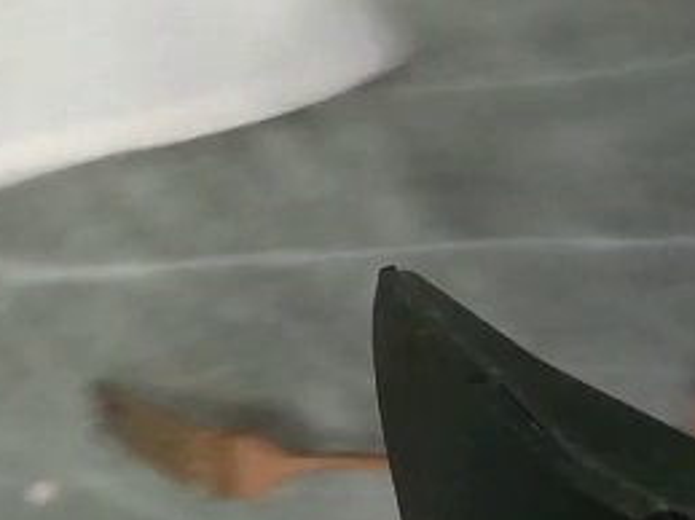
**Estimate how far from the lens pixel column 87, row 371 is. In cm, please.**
29.4cm

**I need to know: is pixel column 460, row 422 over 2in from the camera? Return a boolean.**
true

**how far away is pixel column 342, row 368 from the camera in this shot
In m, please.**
0.277m

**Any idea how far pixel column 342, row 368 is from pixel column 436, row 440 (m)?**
0.162m

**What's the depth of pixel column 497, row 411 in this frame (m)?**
0.097m

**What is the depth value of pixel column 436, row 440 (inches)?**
4.6in

